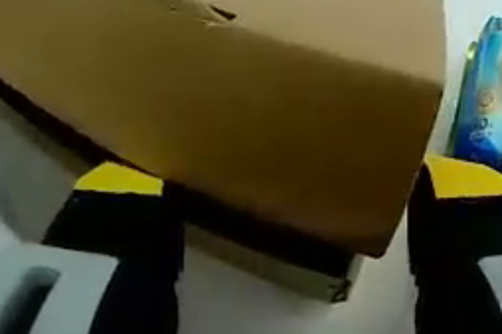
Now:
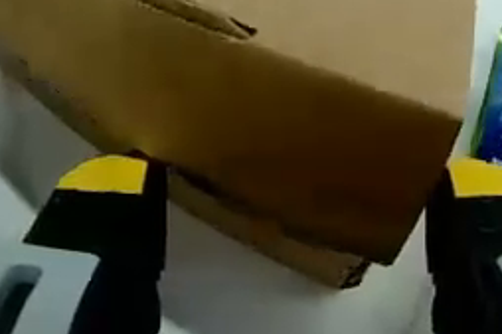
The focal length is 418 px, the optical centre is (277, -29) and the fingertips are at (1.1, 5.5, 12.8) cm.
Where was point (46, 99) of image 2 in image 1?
[27, 131]
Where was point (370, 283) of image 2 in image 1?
[356, 298]
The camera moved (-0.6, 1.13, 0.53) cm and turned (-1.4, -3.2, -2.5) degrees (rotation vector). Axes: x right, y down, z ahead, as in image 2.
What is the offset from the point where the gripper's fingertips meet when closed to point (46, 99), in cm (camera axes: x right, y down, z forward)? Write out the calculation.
Match in image 1: (27, 131)
Lens distortion: too large to triangulate
Depth by eye ~ 23.0 cm
Right of the camera ~ -14.9 cm
Down from the camera ~ 8.3 cm
Offset = (right, down, depth) - fingertips = (-14.9, 8.3, 23.0) - (1.1, 5.5, 12.8) = (-16.0, 2.8, 10.2) cm
Would the fingertips close on that exact spot? no
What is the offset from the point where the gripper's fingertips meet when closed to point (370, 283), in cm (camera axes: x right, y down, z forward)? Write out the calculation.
Match in image 1: (356, 298)
Lens distortion: too large to triangulate
Depth by eye ~ 15.2 cm
Right of the camera ~ 4.4 cm
Down from the camera ~ 14.7 cm
Offset = (right, down, depth) - fingertips = (4.4, 14.7, 15.2) - (1.1, 5.5, 12.8) = (3.3, 9.2, 2.4) cm
Would the fingertips close on that exact spot? no
